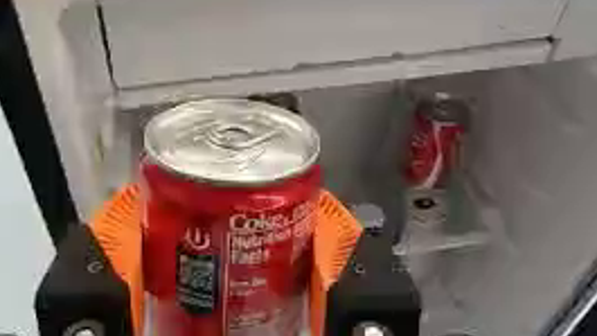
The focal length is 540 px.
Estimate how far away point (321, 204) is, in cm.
18.4
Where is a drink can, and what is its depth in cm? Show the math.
Pixel: (440, 116)
Edge pixels: (429, 188), (445, 92)
Size in pixels = sqrt((445 - 429)^2 + (188 - 92)^2) = 97 px
Physical size: about 11.5 cm
Distance = focal length * physical size / size in pixels = 540 * 11.5 / 97 = 64.0 cm
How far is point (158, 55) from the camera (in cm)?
34.3
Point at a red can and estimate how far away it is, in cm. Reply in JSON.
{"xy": [208, 251], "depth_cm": 16.1}
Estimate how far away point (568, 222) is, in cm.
49.1
